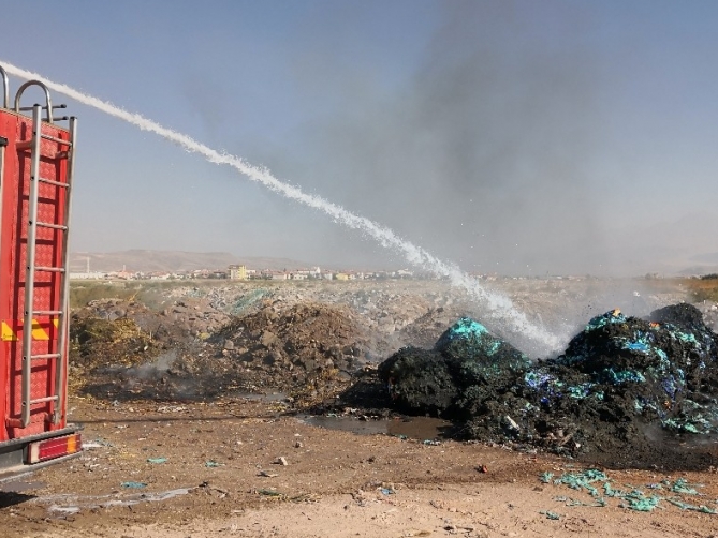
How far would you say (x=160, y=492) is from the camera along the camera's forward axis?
22.0 feet

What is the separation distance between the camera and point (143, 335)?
19.2 metres

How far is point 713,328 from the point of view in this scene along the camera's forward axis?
2260cm

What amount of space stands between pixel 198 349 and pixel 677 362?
1202 cm

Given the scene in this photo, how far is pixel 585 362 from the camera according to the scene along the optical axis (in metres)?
11.5

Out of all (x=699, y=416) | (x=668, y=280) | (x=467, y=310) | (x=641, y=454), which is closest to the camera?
(x=641, y=454)

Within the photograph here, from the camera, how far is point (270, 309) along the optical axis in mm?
19845

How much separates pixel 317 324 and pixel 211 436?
852 cm

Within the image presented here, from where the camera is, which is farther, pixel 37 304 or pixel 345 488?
pixel 345 488

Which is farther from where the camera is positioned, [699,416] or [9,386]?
[699,416]

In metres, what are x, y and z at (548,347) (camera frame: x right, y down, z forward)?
(4.73, 1.97, 16.21)

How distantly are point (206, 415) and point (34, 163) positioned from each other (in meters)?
6.92

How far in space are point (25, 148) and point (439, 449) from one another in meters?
6.19

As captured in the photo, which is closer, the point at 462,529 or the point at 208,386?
the point at 462,529

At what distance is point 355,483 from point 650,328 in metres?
7.45

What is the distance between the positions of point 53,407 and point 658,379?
30.6 feet

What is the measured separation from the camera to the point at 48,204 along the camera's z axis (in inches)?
217

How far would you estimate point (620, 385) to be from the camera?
414 inches

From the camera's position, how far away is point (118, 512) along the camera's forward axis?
5978 millimetres

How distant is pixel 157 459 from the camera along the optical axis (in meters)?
8.14

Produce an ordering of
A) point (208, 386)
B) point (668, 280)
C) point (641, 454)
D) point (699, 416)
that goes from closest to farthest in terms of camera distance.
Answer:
point (641, 454)
point (699, 416)
point (208, 386)
point (668, 280)

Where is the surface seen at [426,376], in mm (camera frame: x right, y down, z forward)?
(1162, 1856, 11210)

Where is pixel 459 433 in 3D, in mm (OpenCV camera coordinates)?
(1490, 2435, 9601)
